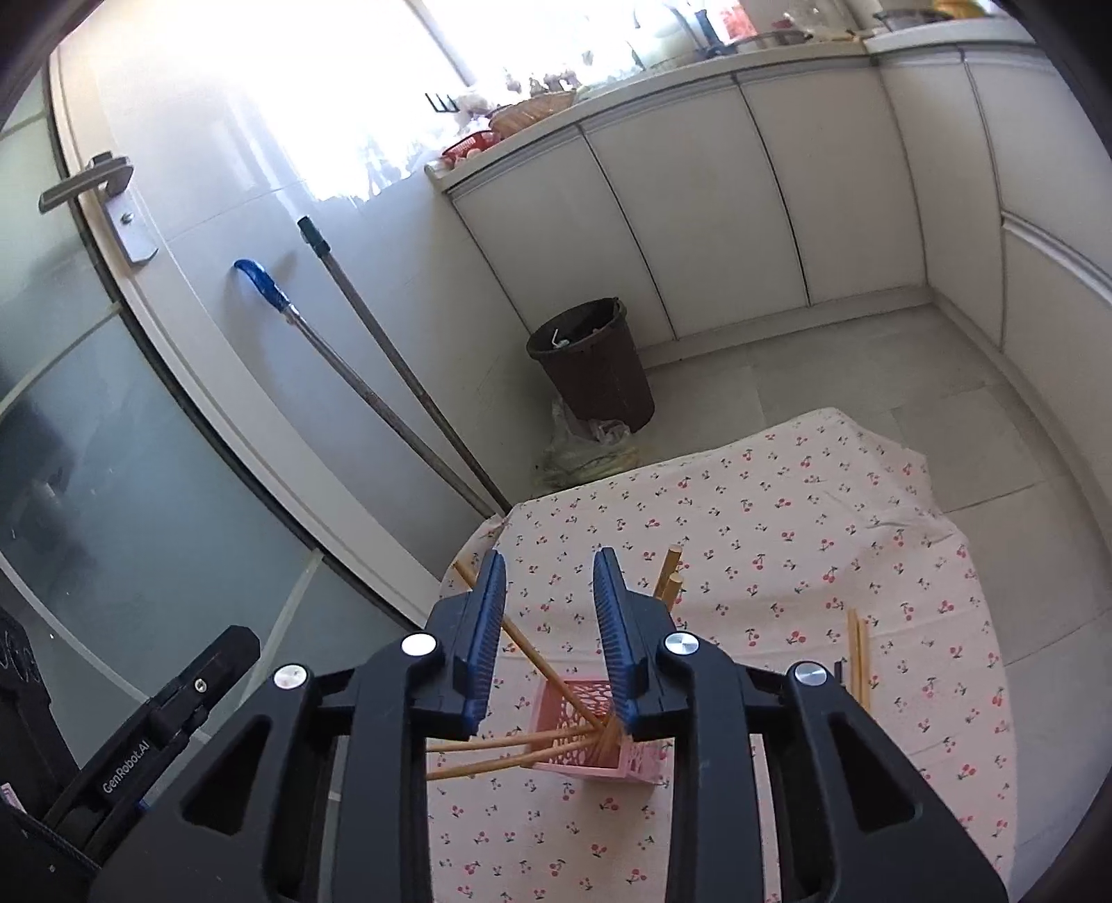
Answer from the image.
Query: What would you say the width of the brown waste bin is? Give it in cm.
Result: In reality, the brown waste bin is 20.8 cm wide.
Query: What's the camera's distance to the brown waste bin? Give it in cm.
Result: The distance between the lens and the brown waste bin is 90.0 cm.
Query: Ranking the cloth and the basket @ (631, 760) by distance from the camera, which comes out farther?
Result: Looking at the cloth and the basket @ (631, 760), the one further back is the cloth.
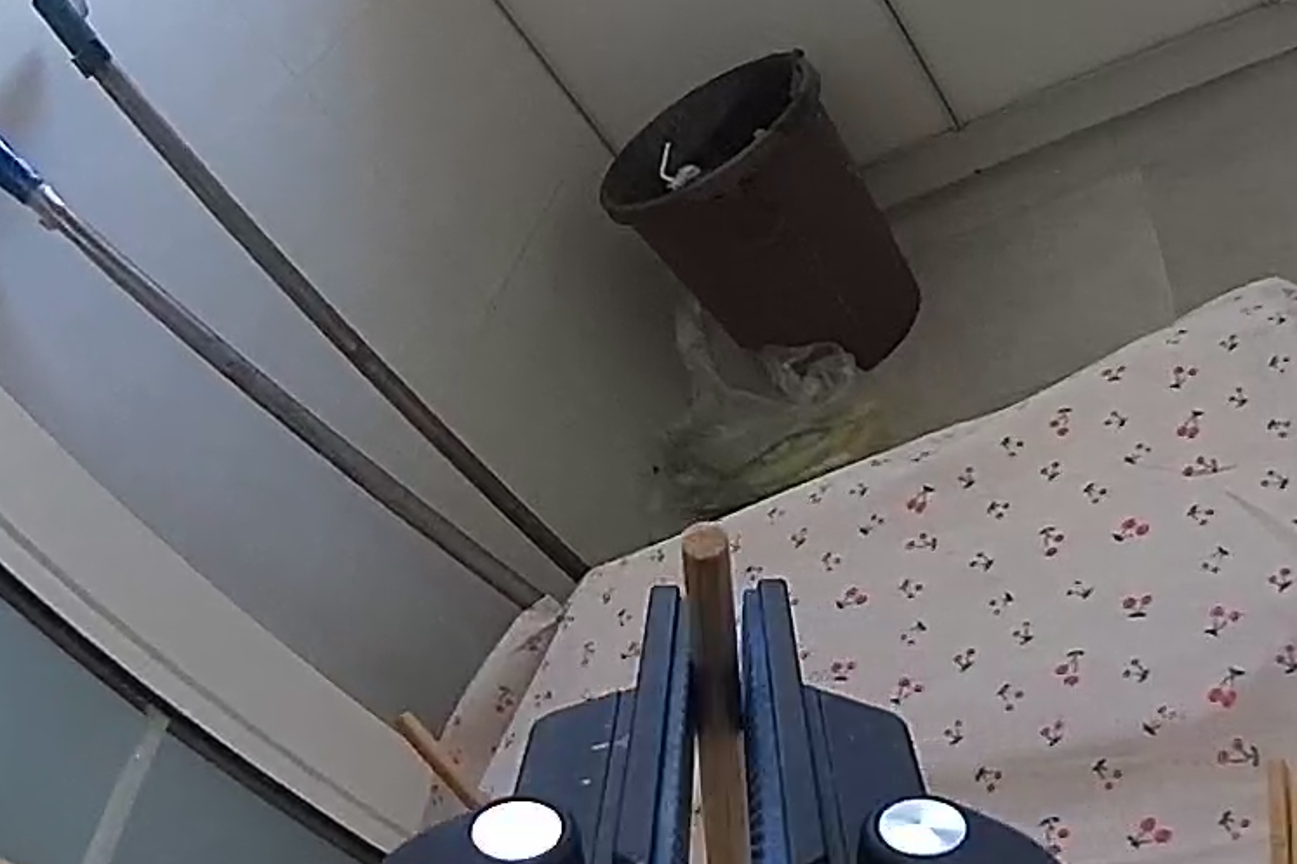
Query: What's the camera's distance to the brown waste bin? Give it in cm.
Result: The distance between the lens and the brown waste bin is 103.2 cm.
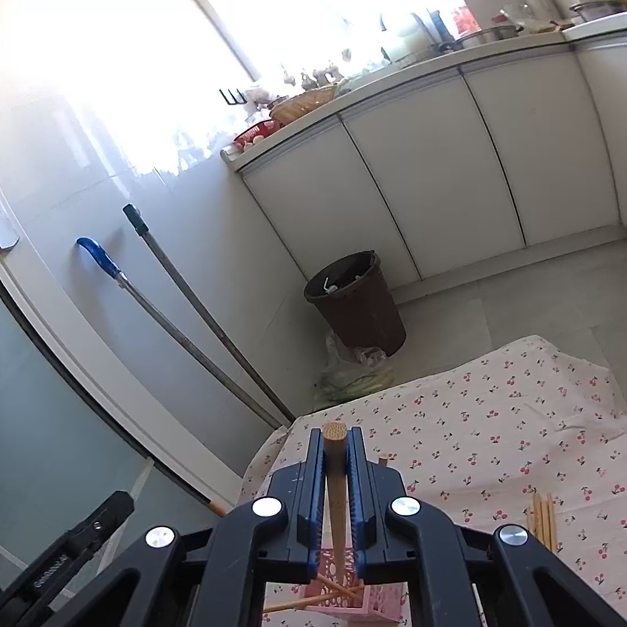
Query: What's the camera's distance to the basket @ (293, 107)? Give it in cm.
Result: The distance between the lens and the basket @ (293, 107) is 93.2 cm.
